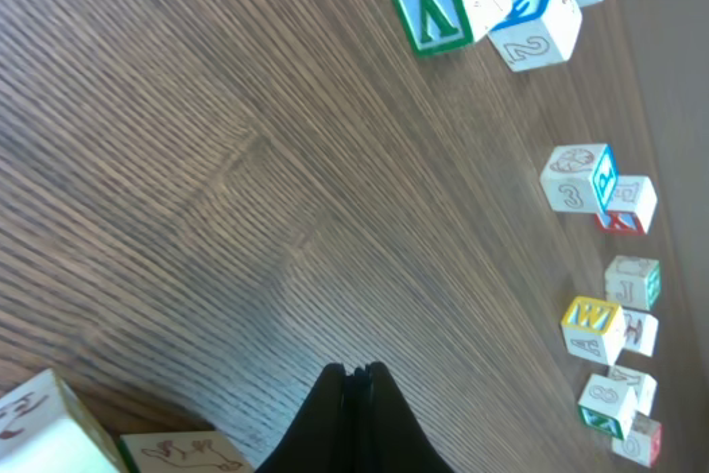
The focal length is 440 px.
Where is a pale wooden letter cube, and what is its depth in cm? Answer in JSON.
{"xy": [592, 324], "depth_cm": 28.7}
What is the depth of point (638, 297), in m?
0.33
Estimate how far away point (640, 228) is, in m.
0.31
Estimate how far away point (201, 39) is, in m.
0.12
